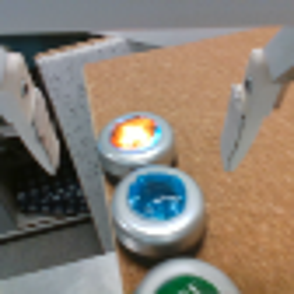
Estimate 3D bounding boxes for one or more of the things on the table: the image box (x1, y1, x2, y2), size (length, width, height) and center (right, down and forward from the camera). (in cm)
1. round silver tin: [112, 164, 203, 259]; [6.9, 6.3, 4.1]; [1.0, 5.1, 27.4] cm
2. round silver tin: [98, 112, 175, 178]; [6.5, 5.2, 3.8]; [-0.7, 0.9, 32.7] cm

